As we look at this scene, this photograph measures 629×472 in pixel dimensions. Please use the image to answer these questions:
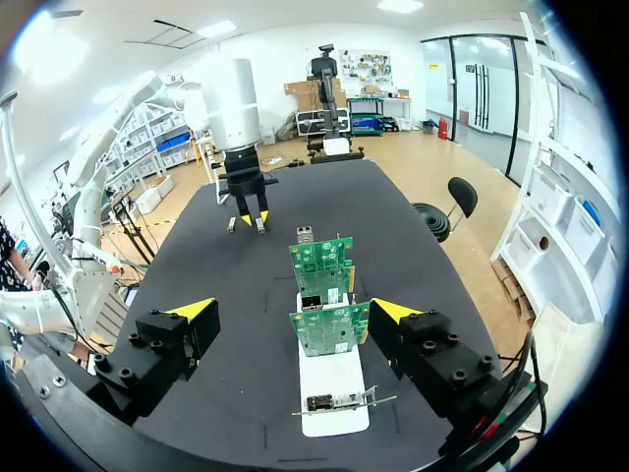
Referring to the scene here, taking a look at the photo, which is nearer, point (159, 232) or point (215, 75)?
point (215, 75)

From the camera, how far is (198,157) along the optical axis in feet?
11.681

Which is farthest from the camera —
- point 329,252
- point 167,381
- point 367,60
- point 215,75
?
point 367,60

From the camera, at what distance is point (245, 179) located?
388mm

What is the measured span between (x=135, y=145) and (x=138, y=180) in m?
0.867

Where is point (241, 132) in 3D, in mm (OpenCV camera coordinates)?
(-108, -174, 333)

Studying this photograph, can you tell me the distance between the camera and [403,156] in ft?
8.286

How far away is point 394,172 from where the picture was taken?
219.4 cm

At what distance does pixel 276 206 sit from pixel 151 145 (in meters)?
4.690

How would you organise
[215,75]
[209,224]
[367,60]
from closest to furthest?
[215,75] → [209,224] → [367,60]

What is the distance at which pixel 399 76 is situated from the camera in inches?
119.75

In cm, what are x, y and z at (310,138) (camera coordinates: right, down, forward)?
(11.7, -123.5, 261.9)

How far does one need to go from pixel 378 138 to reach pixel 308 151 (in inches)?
58.01

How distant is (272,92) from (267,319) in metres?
3.568

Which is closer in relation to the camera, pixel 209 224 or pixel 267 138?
pixel 209 224

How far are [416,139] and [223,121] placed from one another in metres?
3.886

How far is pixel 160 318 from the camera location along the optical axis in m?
0.062

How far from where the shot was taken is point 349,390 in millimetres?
193

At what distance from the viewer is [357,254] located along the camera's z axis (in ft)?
1.244

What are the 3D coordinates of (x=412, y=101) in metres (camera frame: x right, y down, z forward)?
(2.381, -2.747, 3.367)

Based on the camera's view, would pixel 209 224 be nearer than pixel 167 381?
No

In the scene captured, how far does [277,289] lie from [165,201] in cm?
305.9

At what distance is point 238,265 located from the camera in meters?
0.401
